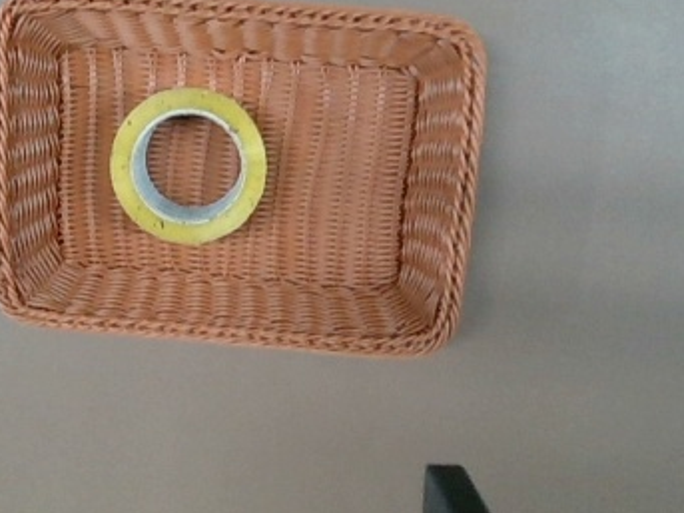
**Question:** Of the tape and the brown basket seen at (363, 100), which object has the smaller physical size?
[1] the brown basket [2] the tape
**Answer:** [2] the tape

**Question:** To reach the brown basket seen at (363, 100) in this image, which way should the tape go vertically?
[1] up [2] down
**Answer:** [1] up

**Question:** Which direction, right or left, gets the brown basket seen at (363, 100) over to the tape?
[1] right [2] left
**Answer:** [2] left

